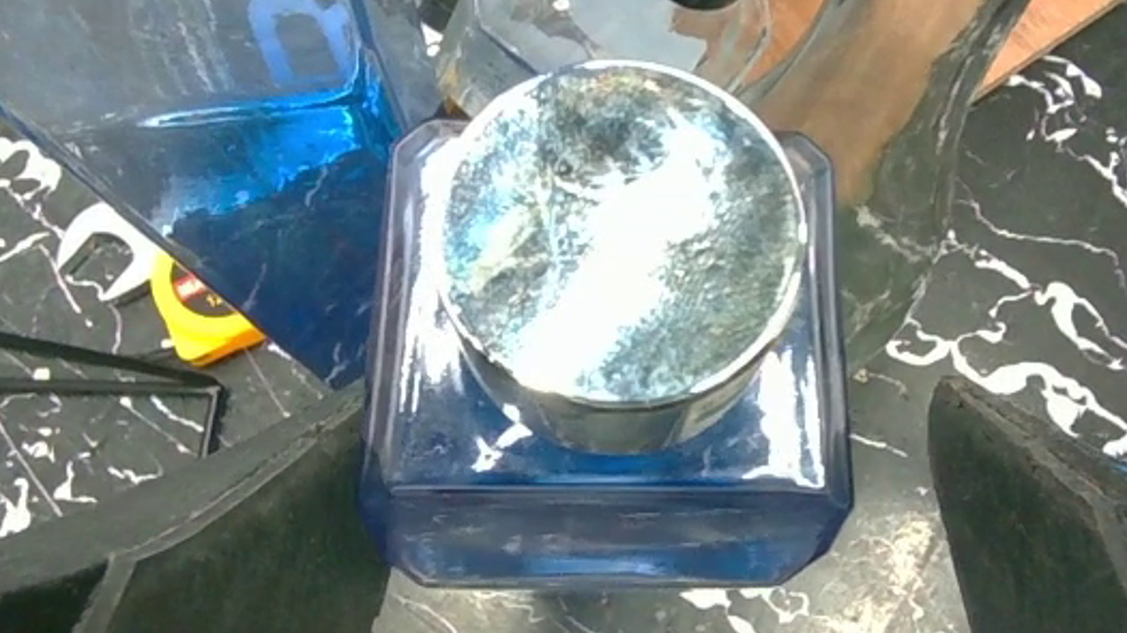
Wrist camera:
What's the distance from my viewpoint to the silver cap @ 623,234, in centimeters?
8.0 centimeters
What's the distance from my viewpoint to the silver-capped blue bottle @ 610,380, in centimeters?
7.7 centimeters
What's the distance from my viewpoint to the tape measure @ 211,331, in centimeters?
36.3 centimeters
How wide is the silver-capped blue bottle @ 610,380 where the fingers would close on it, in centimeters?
5.5 centimeters
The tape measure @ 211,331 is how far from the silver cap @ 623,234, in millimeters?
336 millimeters
